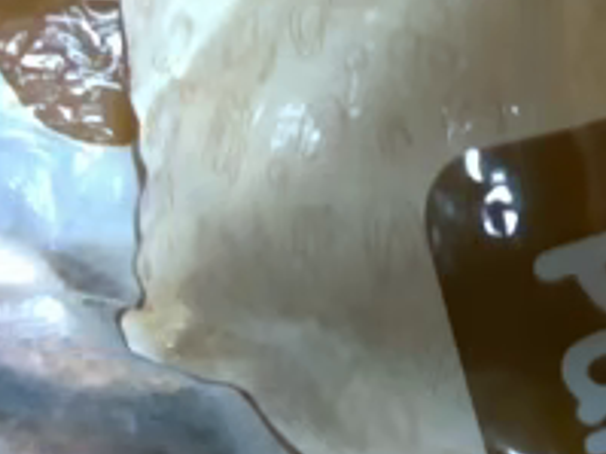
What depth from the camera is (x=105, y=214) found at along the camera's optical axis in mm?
124

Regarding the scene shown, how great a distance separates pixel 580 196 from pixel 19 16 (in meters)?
0.074

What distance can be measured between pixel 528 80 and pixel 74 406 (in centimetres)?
7.8

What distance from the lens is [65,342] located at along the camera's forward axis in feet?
0.432

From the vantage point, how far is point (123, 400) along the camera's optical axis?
0.130 m

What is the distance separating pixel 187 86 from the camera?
106mm

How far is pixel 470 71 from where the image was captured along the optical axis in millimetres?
81

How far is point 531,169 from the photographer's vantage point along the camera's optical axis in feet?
0.264

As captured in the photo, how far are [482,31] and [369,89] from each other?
1.1 centimetres

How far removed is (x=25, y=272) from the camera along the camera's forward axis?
0.132 meters

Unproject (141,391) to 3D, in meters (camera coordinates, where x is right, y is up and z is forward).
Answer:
(-0.018, -0.019, 0.128)

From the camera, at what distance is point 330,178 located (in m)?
0.090

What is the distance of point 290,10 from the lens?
0.312 feet

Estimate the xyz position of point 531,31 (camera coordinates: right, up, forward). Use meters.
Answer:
(0.019, 0.016, 0.079)

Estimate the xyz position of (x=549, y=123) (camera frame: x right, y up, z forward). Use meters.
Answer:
(0.020, 0.008, 0.079)
